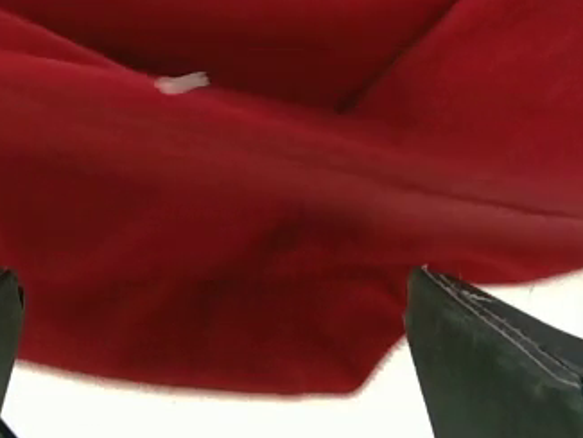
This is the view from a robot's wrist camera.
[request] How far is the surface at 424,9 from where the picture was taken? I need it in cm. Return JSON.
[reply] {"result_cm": 33}
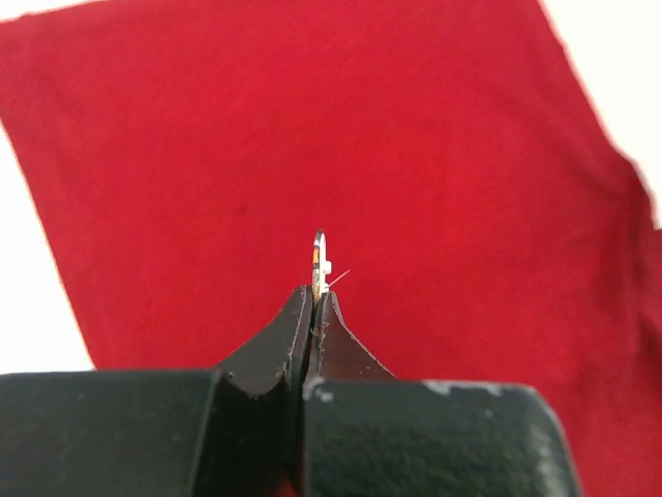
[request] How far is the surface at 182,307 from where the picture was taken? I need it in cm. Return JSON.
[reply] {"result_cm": 30}
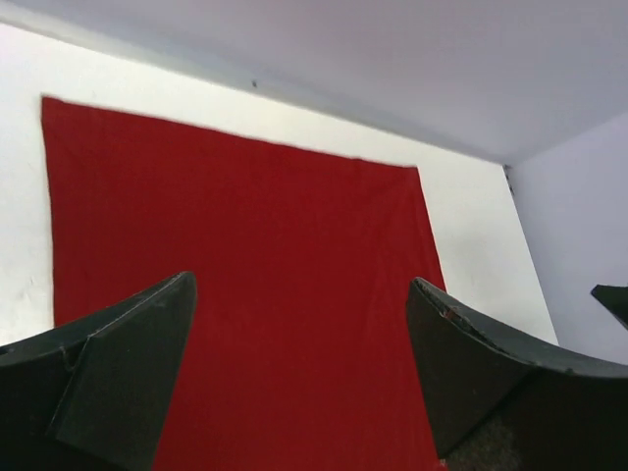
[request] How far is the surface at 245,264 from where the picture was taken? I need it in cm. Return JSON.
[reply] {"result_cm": 40}
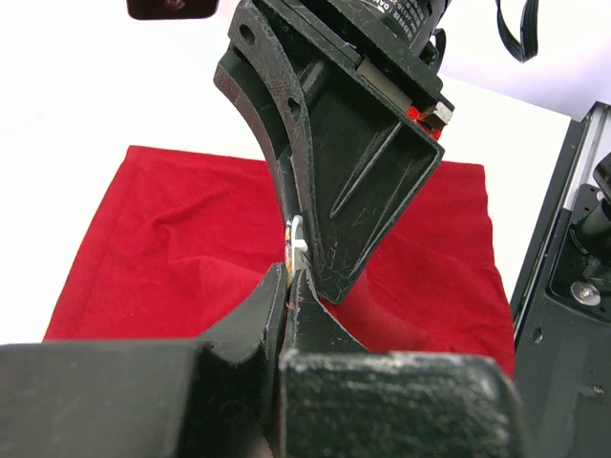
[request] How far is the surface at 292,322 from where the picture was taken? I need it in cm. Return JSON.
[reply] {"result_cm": 9}
